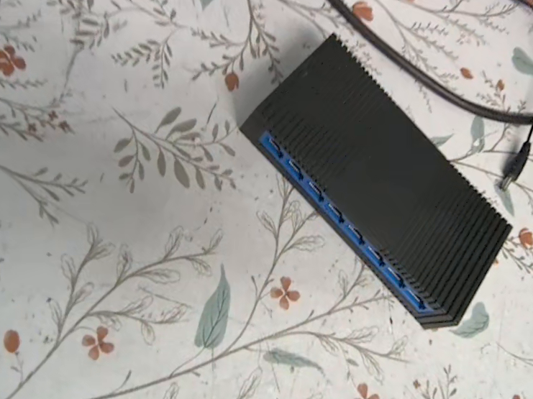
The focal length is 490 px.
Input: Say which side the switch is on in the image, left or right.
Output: Right.
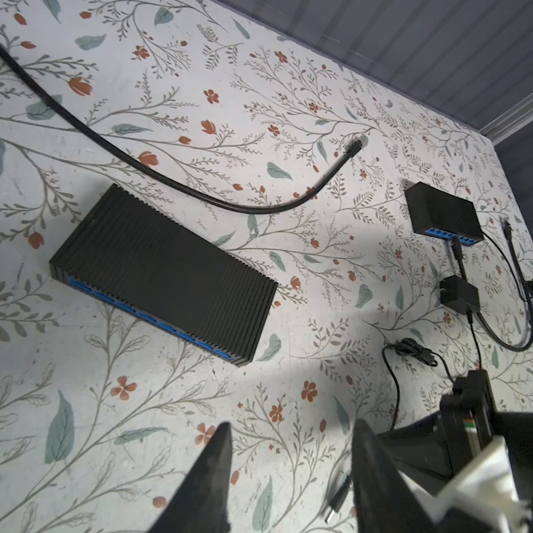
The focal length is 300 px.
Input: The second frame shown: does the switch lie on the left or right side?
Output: Left.
